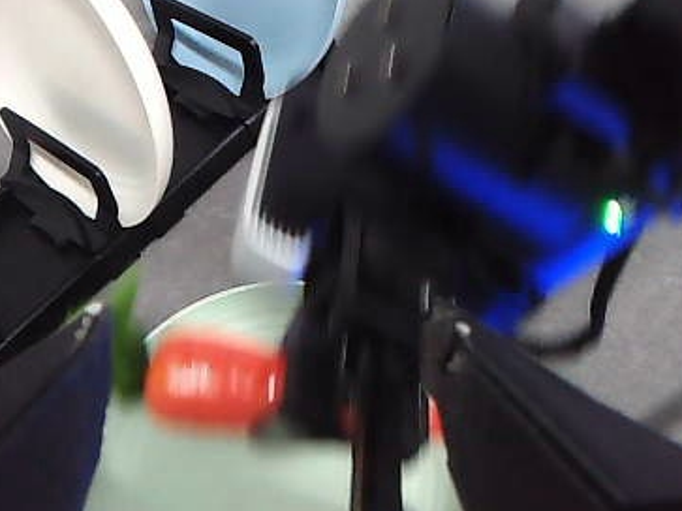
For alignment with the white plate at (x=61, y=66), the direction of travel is left.
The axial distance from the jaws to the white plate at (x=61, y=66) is 16.7 in.
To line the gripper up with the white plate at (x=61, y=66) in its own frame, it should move 5.4 in left and 2.6 in down.
